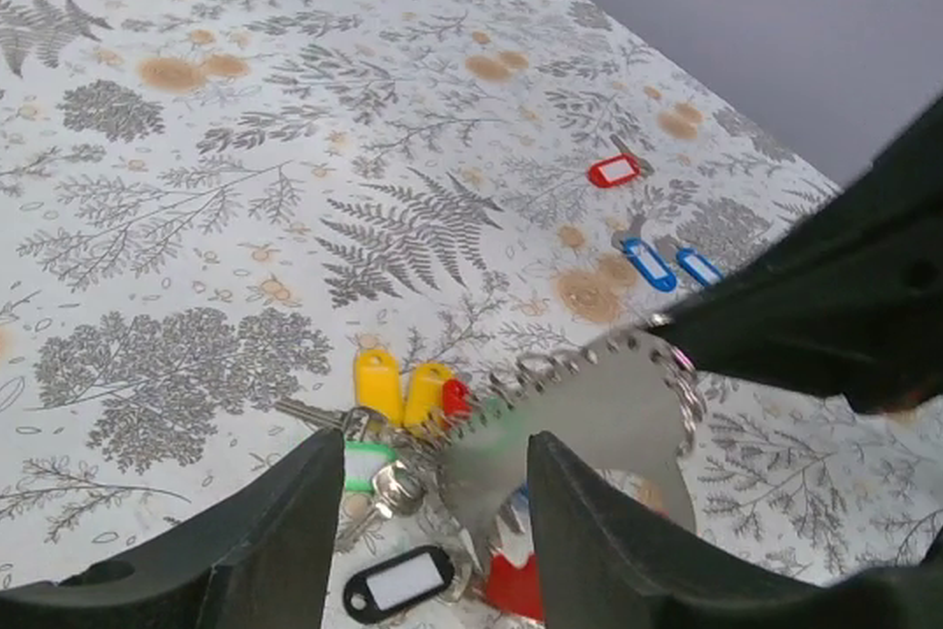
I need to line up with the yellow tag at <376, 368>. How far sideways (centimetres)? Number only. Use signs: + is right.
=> -3.2
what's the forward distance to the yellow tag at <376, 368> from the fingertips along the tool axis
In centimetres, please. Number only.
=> 13.5
